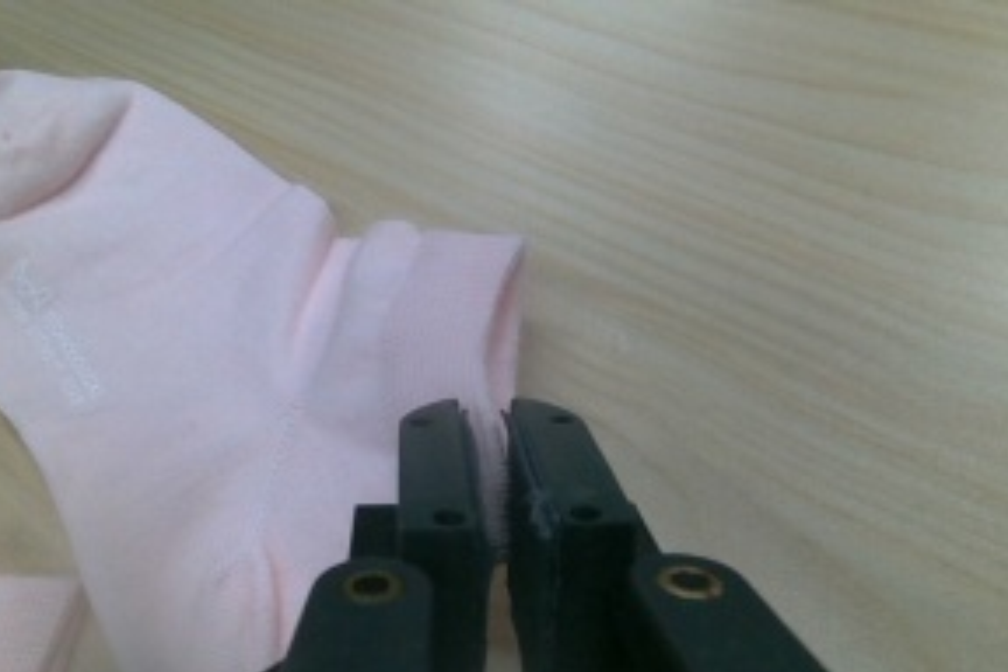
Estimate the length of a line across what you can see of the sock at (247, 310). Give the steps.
Physical size ~ 8.6 cm
Endpoints: (18, 430), (409, 227)
Size in pixels = sqrt((409 - 18)**2 + (430 - 227)**2) = 441 px
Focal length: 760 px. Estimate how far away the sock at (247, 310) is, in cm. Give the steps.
Distance from the camera = focal length * physical size / size in pixels = 760 * 8.6 / 441 = 14.8 cm
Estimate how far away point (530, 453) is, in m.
0.090
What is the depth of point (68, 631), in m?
0.123
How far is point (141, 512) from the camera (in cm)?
12.0
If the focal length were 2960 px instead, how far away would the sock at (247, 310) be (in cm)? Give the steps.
Distance from the camera = focal length * physical size / size in pixels = 2960 * 8.6 / 441 = 57.7 cm
